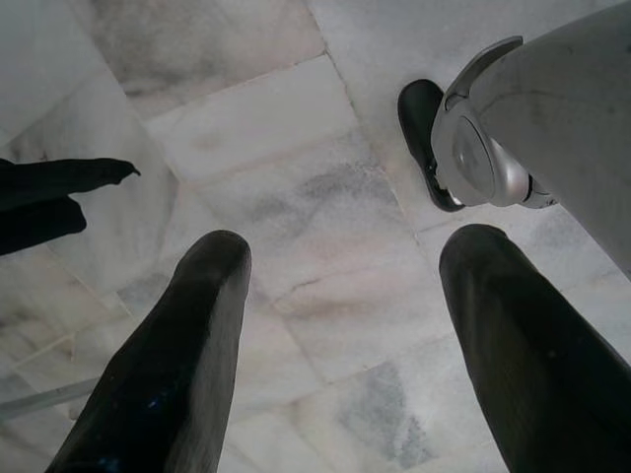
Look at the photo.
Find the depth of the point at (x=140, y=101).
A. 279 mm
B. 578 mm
B. 578 mm
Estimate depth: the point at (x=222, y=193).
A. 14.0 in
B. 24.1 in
B. 24.1 in
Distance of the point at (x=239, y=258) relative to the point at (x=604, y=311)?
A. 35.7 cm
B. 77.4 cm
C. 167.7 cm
B. 77.4 cm
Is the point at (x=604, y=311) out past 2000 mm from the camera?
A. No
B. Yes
A. No
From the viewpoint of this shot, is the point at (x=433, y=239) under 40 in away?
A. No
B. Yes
B. Yes
